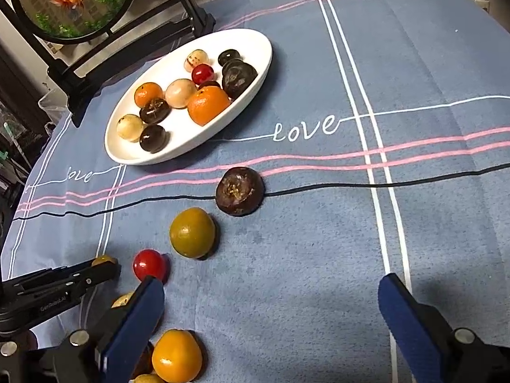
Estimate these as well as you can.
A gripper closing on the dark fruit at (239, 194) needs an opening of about 1.6 inches.
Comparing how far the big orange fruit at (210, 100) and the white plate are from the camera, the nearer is the big orange fruit.
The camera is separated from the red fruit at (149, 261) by 9.0 inches.
